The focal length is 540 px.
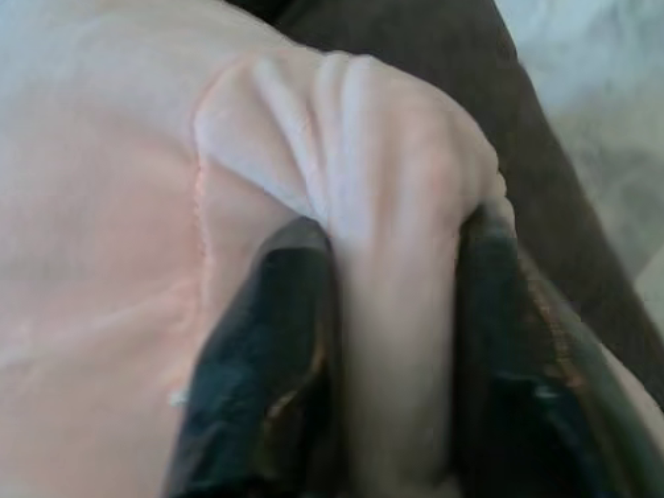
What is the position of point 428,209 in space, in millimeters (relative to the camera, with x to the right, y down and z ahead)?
(13, -5, 72)

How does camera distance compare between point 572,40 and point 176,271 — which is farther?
point 572,40

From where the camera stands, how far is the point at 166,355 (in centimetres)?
9.2

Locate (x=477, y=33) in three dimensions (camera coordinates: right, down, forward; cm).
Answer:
(9.9, -14.7, 35.9)

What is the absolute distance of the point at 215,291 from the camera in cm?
9.3

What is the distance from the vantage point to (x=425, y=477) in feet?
0.218

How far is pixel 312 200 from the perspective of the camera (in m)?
0.085

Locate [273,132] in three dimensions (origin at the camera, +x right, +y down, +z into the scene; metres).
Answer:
(-0.010, -0.020, 0.094)

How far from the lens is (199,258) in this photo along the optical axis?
0.325 feet

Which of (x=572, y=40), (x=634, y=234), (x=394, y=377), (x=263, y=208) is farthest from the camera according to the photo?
(x=572, y=40)

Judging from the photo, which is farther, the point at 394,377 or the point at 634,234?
the point at 634,234

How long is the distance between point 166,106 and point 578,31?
116.8 cm

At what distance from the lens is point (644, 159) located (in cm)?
87.0

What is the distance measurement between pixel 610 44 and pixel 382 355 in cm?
115.7

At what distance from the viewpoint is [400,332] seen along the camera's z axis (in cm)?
6.6

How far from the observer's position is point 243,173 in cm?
9.8

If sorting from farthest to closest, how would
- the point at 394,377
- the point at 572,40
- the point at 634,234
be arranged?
the point at 572,40 > the point at 634,234 > the point at 394,377

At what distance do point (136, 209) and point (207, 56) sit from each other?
0.036 m

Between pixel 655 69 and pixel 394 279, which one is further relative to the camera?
pixel 655 69

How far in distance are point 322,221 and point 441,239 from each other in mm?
20

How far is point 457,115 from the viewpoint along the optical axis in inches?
3.32

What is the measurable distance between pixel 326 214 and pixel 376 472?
0.037 meters

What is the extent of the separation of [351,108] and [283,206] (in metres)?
0.021
